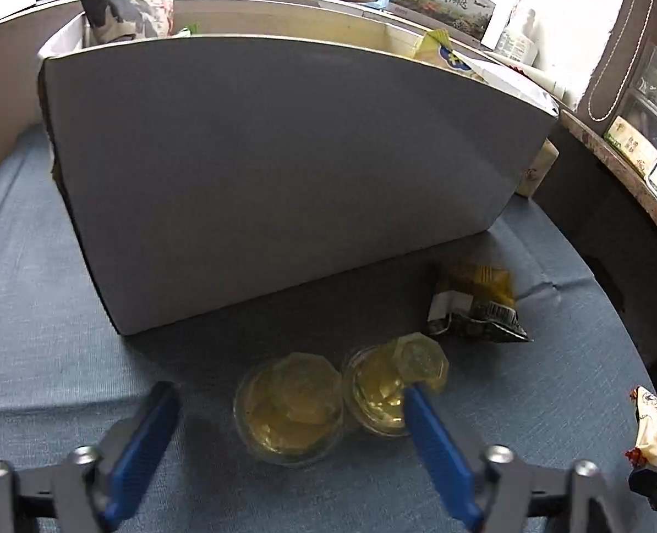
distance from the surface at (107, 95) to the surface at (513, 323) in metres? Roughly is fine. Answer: 0.19
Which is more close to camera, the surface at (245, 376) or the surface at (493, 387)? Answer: surface at (245, 376)
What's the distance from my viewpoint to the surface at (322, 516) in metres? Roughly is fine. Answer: 0.10
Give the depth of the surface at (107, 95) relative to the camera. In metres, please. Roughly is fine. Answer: 0.06
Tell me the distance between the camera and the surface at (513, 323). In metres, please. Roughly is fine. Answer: 0.16
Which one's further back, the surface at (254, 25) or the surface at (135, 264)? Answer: surface at (254, 25)
